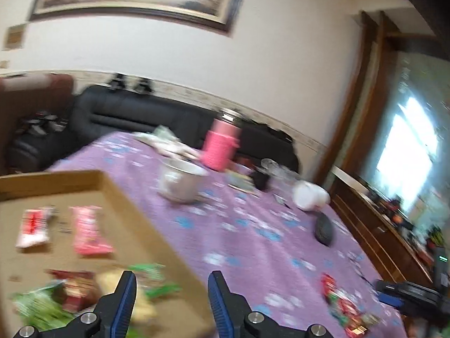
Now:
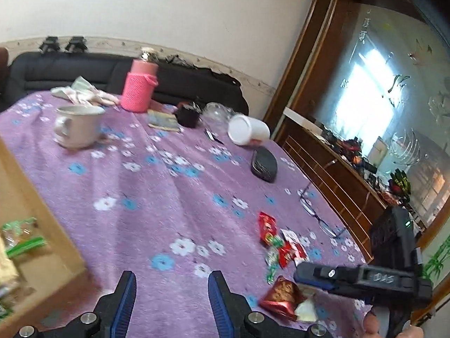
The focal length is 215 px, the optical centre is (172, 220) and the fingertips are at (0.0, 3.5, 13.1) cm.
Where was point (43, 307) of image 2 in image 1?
out of view
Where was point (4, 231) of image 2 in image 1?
[132, 272]
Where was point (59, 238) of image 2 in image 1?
[193, 288]
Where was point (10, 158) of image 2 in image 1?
[125, 201]
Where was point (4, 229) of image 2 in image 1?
[132, 270]
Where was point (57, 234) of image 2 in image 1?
[190, 284]
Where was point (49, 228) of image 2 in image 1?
[180, 277]
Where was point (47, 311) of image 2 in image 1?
out of view
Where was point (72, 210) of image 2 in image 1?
[191, 262]
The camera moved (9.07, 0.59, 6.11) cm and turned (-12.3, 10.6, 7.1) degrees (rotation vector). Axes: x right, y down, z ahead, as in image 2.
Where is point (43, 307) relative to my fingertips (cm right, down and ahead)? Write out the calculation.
In image 1: out of view, so can't triangulate
Estimated depth ≈ 13.0 cm
Right of the camera ≈ -9.6 cm
Down from the camera ≈ 6.5 cm
From the fingertips = (right, down, depth) − fingertips = (-9.6, 6.5, 13.0) − (0.0, 3.5, 13.1) = (-9.6, 3.0, -0.1) cm
If I closed now, would that point be between the fingertips? no
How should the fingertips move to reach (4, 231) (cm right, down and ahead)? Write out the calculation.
In image 1: (132, 272)
Lens distortion: too large to triangulate
Estimated depth ≈ 17.4 cm
Right of the camera ≈ -17.7 cm
Down from the camera ≈ 1.2 cm
From the fingertips = (right, down, depth) − fingertips = (-17.7, 1.2, 17.4) − (0.0, 3.5, 13.1) = (-17.7, -2.3, 4.3) cm
If I closed now, would that point be between the fingertips? no
